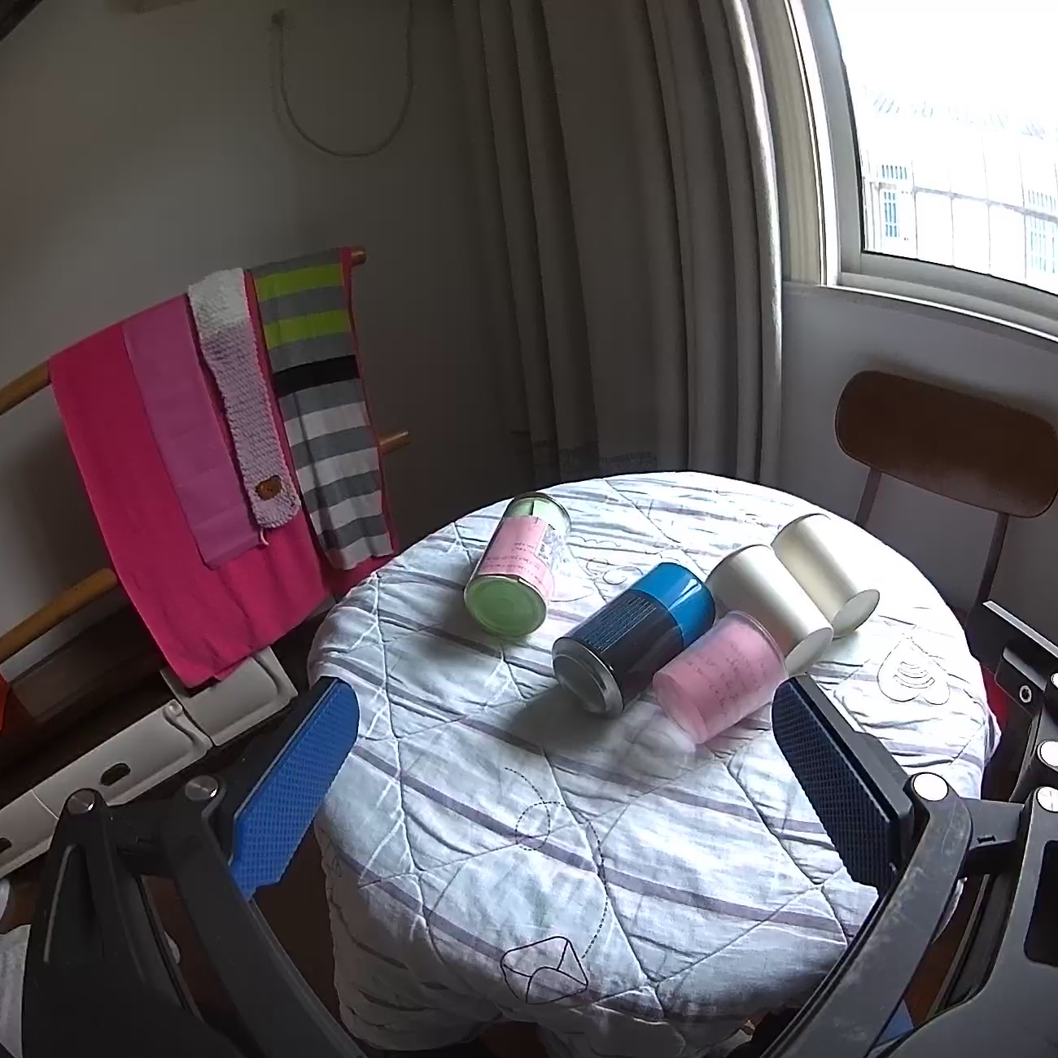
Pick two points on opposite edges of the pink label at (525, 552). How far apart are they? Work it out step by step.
True size ~ 5.6 cm
Opposite edges: (491, 540), (555, 563)
Size in the image = sqrt((555 - 491)**2 + (563 - 540)**2) = 68 px
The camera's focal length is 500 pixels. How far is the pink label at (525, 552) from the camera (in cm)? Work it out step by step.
Distance = focal length * true size / size in the image = 500 * 5.6 / 68 = 41.2 cm
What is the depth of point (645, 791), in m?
0.264
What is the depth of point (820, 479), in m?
0.930
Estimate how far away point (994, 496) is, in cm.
60.3
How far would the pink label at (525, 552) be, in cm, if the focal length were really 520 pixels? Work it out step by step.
Distance = focal length * true size / size in the image = 520 * 5.6 / 68 = 42.8 cm
